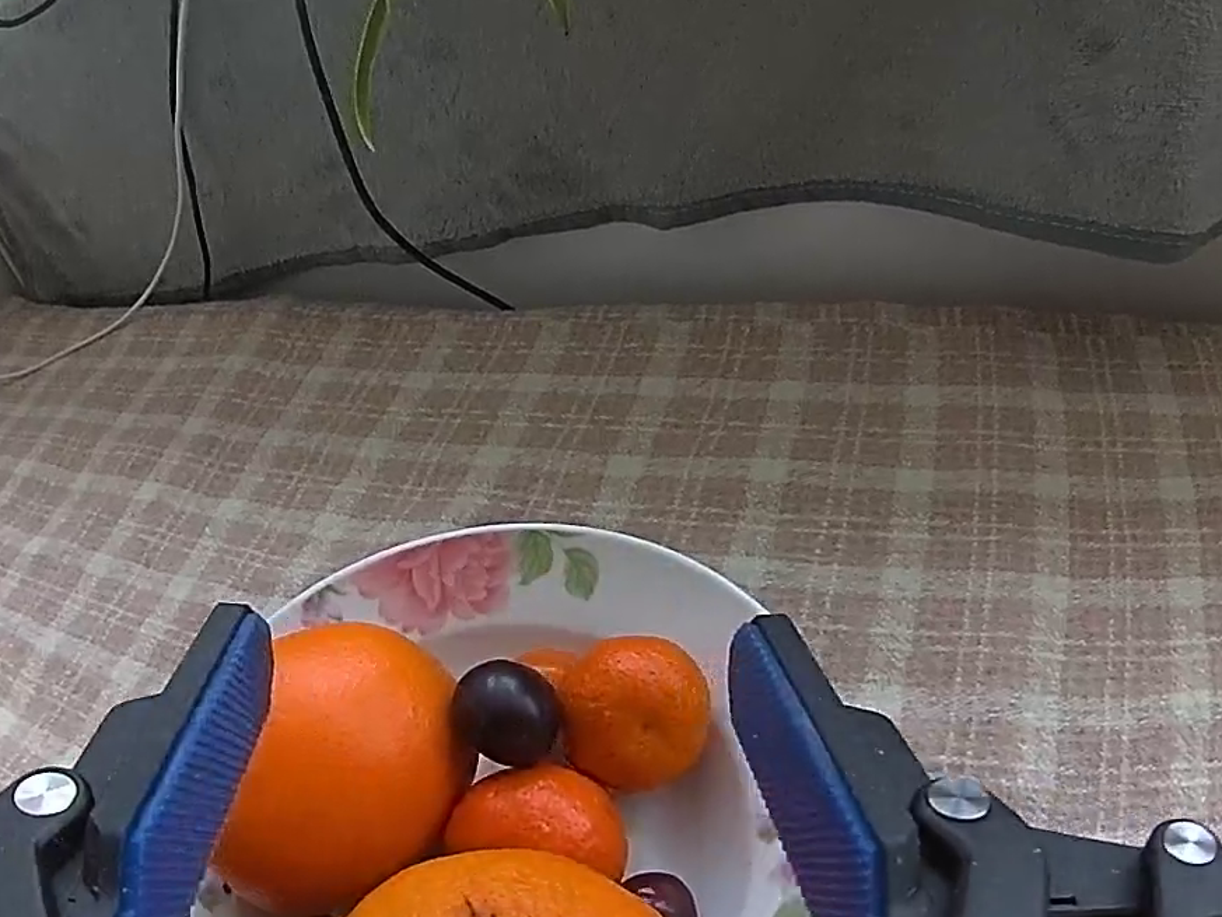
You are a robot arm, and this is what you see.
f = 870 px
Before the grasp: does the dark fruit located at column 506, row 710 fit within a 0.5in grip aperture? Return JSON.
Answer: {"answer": false}
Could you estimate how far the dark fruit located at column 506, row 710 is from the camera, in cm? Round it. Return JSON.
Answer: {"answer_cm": 18}
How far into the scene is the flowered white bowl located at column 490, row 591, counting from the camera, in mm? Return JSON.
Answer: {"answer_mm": 239}
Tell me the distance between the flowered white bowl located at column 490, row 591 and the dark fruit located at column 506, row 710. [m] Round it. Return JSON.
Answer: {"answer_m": 0.06}
